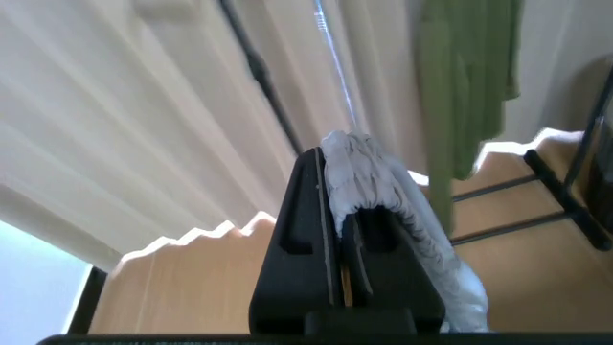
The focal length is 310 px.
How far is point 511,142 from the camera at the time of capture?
1.160 metres

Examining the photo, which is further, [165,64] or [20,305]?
[20,305]

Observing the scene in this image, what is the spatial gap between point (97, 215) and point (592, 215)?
5.771ft

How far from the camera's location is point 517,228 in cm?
103.7

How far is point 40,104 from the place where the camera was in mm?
868

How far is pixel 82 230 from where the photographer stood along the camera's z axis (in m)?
1.315

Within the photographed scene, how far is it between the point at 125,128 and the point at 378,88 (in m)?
0.788

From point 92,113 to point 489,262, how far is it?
51.94 inches

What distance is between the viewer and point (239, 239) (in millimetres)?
1435

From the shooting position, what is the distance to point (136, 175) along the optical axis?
1.117m

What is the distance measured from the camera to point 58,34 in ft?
2.421

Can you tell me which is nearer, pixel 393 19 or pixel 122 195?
pixel 393 19

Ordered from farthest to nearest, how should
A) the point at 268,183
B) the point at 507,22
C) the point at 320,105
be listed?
1. the point at 268,183
2. the point at 320,105
3. the point at 507,22

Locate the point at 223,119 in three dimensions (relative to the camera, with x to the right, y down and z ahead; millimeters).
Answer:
(-238, -163, 957)

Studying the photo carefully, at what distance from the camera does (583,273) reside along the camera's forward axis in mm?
901

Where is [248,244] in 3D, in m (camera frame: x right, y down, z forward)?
(-0.237, 0.327, 1.402)

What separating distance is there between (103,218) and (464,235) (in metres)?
1.396

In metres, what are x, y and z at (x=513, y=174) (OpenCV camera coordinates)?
(0.793, 0.010, 1.143)

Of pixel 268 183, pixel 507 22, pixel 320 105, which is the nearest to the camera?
pixel 507 22

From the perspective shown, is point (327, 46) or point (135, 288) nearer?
point (327, 46)

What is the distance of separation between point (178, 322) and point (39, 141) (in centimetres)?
85.3

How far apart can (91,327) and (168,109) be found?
1.136 metres

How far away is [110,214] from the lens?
1256mm
